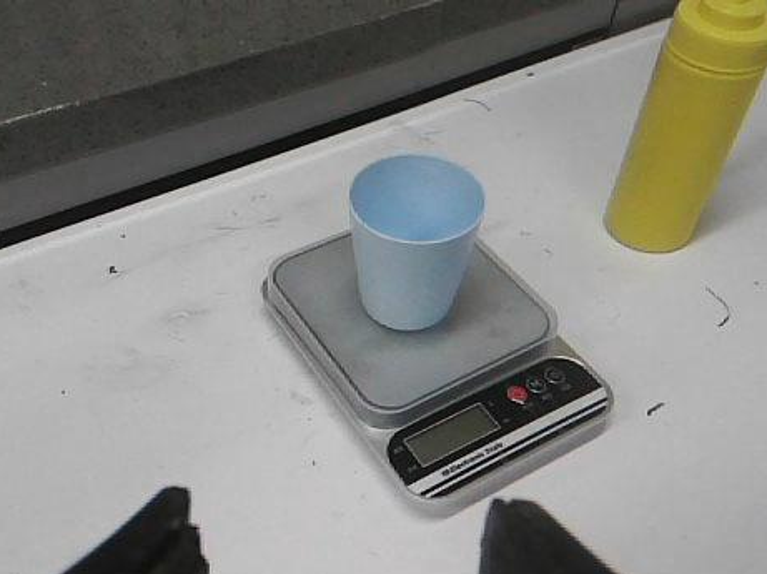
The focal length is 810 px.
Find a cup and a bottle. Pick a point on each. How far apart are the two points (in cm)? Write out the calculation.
Cup: pixel (415, 203), depth ≈ 48.3 cm
Bottle: pixel (717, 45), depth ≈ 47.8 cm
Difference in the image plane ≈ 19.7 cm
Depth difference = 48.3 − 47.8 = 0.5 cm
Distance = √(difference in the image plane² + depth difference²) = √(19.7² + 0.5²) = 19.7 cm
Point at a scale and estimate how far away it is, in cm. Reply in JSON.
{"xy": [463, 403], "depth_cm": 47.6}
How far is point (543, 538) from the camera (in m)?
0.102
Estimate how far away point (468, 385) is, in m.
0.476
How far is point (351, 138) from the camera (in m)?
0.683
